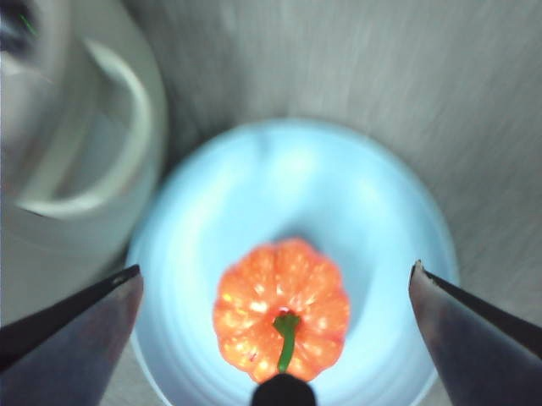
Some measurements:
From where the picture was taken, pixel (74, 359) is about 3.6 inches away.
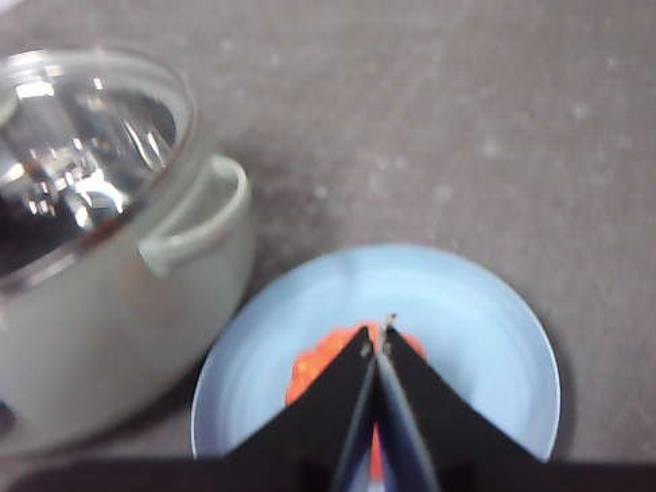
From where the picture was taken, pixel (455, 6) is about 26.3 inches away.
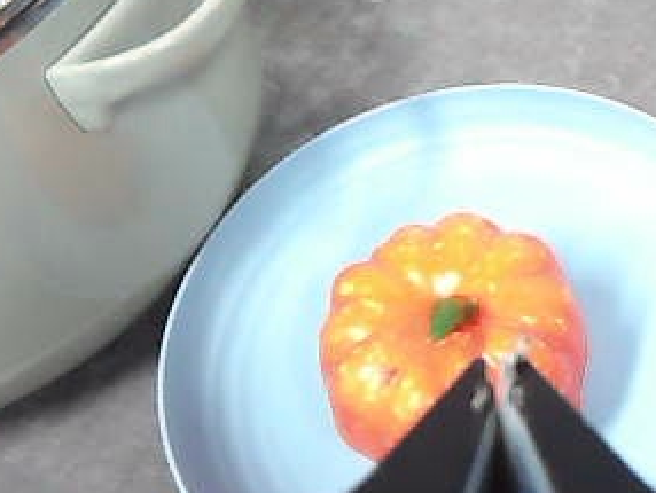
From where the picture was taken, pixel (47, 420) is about 14.8 inches away.
